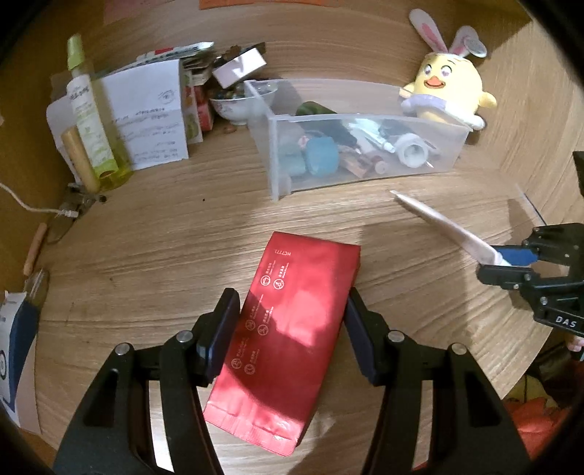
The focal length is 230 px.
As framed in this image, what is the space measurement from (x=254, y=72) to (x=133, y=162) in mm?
214

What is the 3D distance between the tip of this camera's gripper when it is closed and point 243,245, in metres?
0.06

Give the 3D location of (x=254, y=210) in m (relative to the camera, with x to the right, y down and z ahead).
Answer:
(-0.032, -0.024, 0.191)

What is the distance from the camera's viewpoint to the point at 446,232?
17.1cm

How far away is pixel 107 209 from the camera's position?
0.19 metres

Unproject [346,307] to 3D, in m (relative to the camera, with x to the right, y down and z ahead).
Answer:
(0.027, 0.035, 0.106)

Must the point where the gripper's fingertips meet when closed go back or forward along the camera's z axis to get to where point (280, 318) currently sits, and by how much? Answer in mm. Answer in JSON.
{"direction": "back", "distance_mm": 23}

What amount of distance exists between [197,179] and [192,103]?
0.390ft

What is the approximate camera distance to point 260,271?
0.12 metres

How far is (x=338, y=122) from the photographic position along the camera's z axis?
154mm

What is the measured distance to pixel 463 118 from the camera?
0.25 metres

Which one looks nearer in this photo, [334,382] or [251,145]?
[334,382]

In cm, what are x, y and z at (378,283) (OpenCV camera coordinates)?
(5.9, 3.2, 14.5)

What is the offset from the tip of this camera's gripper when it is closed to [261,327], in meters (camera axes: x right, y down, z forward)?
(-0.015, 0.011, -0.023)

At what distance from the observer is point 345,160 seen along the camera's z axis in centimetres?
18.9

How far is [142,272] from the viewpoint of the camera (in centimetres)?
14.7

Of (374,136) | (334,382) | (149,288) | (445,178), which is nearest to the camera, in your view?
(334,382)

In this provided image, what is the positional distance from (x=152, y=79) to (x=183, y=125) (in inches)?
2.82

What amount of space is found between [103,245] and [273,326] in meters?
0.19

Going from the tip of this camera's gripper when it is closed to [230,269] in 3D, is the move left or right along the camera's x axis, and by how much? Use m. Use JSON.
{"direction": "left", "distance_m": 0.043}

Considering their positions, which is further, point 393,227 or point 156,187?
point 156,187

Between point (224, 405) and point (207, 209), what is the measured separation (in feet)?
0.52

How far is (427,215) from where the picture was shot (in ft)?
0.60

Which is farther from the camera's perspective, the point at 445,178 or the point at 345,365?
the point at 445,178

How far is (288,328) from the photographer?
0.10m

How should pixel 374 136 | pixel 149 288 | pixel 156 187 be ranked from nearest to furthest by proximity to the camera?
pixel 149 288 → pixel 374 136 → pixel 156 187

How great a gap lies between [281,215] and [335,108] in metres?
0.22
